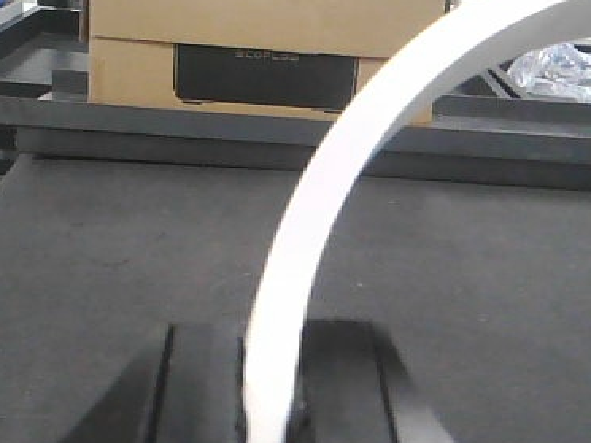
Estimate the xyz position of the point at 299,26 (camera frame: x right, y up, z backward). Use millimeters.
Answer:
(5, 255, -1011)

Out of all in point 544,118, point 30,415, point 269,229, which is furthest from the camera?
point 544,118

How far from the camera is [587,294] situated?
854 millimetres

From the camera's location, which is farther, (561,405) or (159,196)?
(159,196)

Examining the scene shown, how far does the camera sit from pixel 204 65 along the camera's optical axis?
1027mm

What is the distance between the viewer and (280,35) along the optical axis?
3.329 feet

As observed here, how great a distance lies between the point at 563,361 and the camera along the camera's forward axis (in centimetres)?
74.0

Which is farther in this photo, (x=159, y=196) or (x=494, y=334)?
(x=159, y=196)

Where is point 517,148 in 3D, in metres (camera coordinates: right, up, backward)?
(0.298, 0.100, -1.076)

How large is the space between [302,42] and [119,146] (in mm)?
282

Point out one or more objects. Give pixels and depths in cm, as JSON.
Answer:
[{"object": "PVC pipe", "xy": [377, 105], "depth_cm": 11.7}, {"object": "crumpled plastic bag", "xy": [577, 73], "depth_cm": 181.5}, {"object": "cardboard box", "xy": [259, 3], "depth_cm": 99.3}]

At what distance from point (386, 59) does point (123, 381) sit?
3.217 feet

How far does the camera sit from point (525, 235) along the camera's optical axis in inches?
38.04

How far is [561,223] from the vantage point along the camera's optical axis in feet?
3.311

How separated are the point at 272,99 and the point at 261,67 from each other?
47mm

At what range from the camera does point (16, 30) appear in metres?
1.759

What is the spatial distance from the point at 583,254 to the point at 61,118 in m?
0.665

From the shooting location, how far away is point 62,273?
78.8cm
